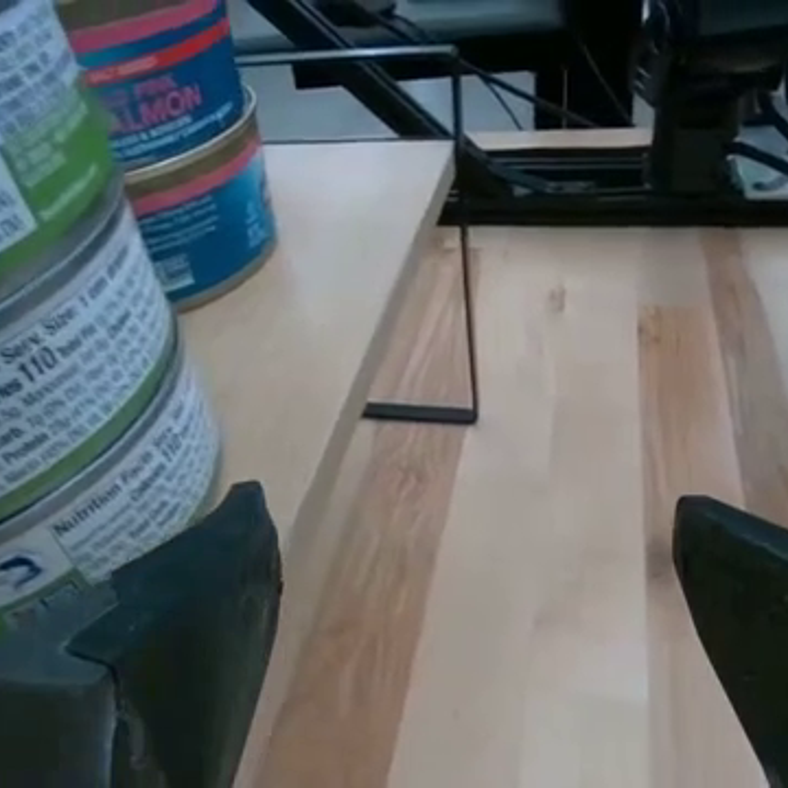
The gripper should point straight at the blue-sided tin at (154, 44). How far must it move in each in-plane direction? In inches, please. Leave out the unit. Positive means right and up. (-2.9, 3.0)
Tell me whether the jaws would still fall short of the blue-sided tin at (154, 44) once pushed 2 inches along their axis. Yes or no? Yes
